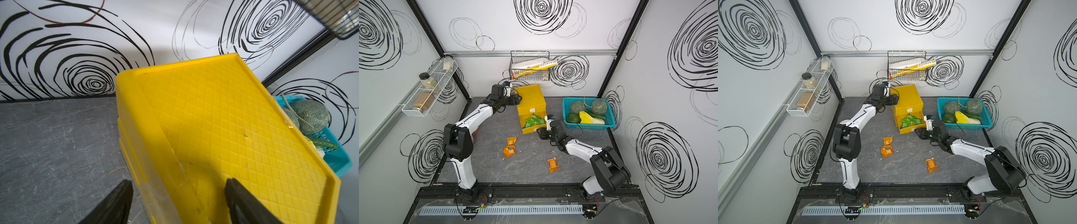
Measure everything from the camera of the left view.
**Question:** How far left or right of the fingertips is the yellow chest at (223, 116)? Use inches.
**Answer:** Right 1.8 in

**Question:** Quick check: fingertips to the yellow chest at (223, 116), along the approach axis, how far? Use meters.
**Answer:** 0.051 m

